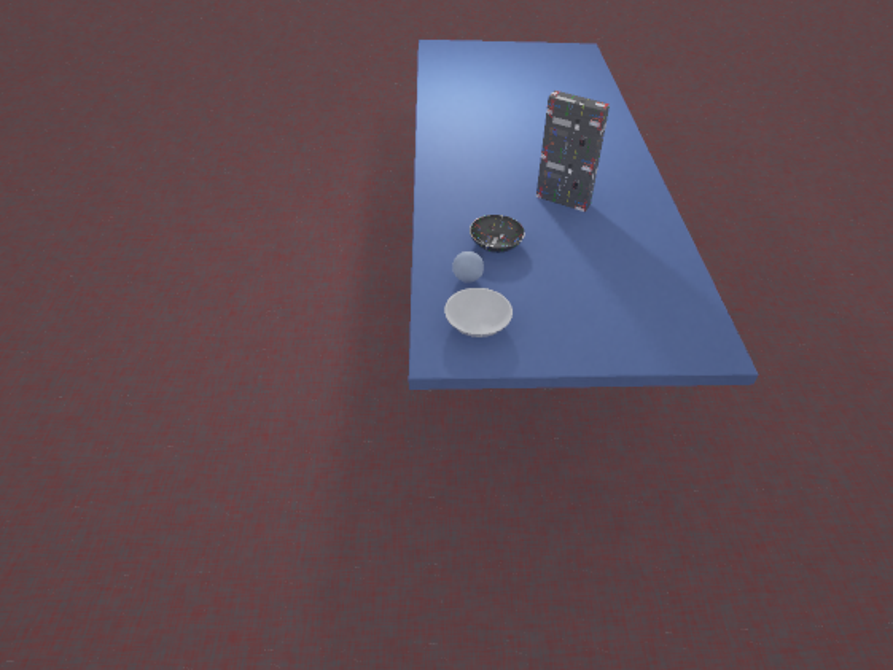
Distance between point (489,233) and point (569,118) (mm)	284
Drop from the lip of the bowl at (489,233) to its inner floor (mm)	30
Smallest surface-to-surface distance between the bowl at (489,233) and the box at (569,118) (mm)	143
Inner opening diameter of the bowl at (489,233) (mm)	109
